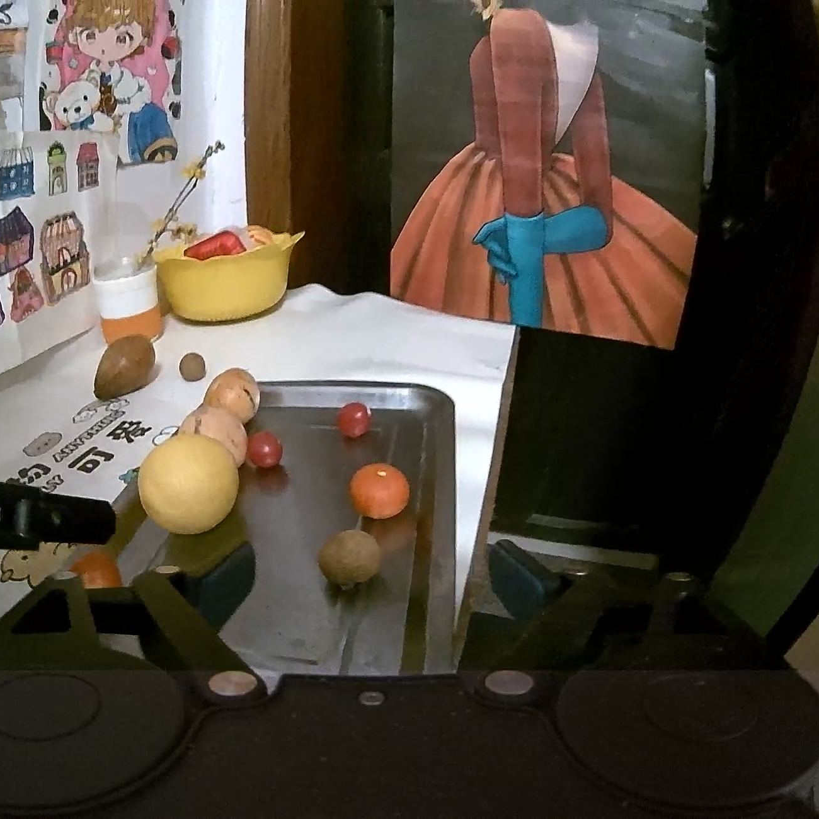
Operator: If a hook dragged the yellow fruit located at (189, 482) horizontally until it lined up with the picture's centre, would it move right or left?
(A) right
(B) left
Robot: A
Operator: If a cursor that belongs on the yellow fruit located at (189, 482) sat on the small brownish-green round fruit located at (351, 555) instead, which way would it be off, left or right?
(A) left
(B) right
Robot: B
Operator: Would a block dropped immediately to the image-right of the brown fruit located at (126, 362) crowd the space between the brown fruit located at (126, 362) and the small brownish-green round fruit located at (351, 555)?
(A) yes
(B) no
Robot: A
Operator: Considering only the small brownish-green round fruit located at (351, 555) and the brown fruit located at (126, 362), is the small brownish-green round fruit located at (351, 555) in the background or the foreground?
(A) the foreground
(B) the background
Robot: A
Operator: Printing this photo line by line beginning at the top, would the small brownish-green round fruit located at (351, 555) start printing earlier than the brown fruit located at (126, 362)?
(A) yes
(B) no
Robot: B
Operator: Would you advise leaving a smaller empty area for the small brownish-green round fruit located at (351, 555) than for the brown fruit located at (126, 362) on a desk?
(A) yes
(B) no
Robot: A
